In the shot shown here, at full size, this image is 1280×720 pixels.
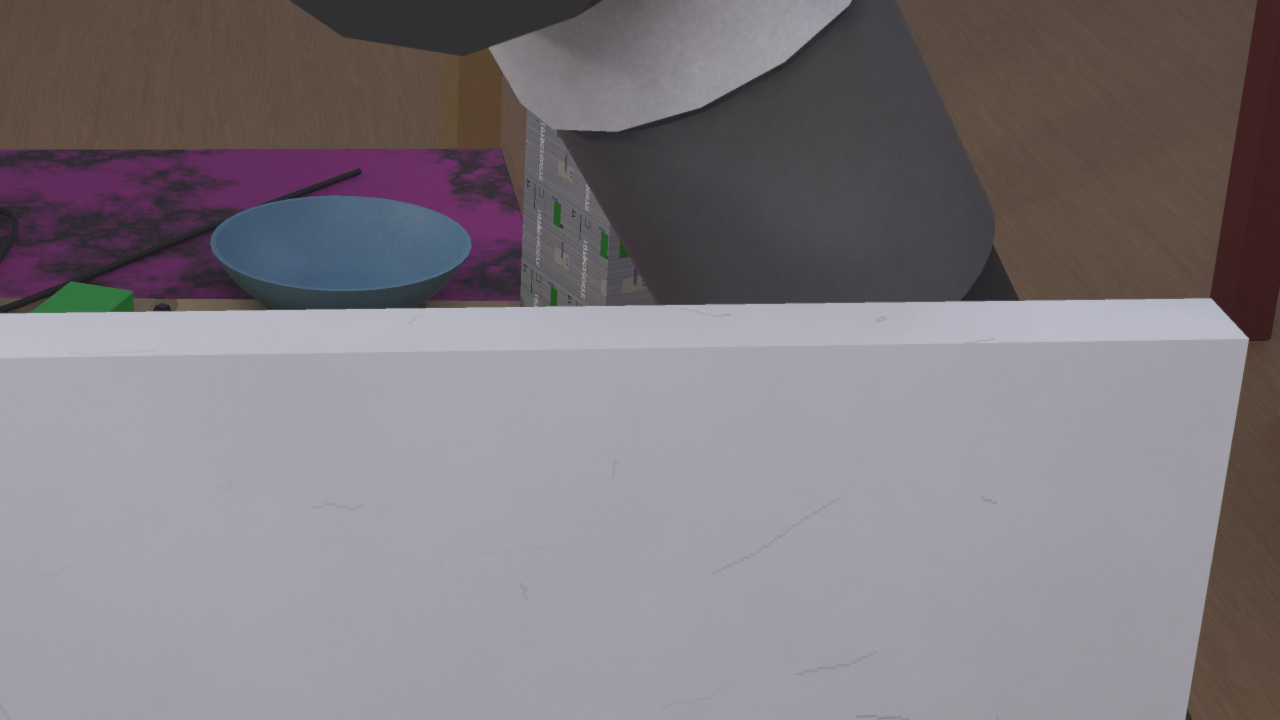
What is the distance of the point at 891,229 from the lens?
49.2 centimetres

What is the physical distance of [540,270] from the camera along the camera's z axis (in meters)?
1.380

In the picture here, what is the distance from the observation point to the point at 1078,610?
0.491 m

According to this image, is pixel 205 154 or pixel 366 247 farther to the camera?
pixel 205 154

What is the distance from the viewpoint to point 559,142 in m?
1.336

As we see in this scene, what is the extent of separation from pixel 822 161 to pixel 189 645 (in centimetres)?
15.3

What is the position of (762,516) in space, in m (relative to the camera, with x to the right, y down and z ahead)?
(0.023, 0.030, 0.471)

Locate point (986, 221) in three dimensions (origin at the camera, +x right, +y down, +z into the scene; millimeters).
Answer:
(73, -29, 517)

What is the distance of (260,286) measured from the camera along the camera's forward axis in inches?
53.53

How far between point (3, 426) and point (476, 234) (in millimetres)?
1106

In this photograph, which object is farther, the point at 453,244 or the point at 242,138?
the point at 242,138

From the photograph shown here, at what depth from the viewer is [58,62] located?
3837mm

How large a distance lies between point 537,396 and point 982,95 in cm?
354.9

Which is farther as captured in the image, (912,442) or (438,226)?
(438,226)

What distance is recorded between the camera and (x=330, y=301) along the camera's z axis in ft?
4.439

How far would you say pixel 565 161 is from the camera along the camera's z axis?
133.3 centimetres

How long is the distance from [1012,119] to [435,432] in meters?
3.450
